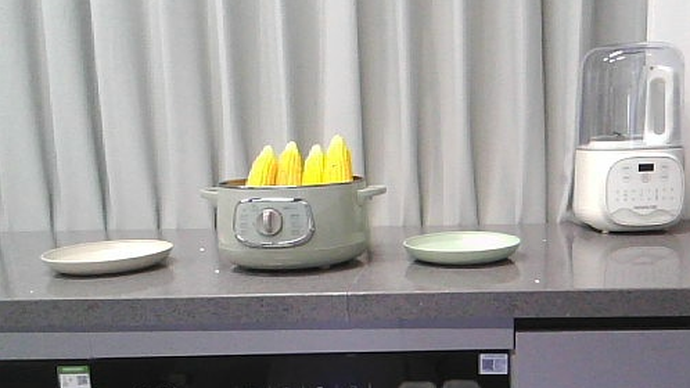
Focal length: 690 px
**wondering how long the white blender appliance at column 629, row 143 is
Roughly is fine.**
35 centimeters

**How broad is the white blender appliance at column 629, row 143? Roughly is fine.**
21 centimeters

**what is distance of the pale green pot at column 288, row 223 to the camera
Roughly is fine.**
101 centimeters

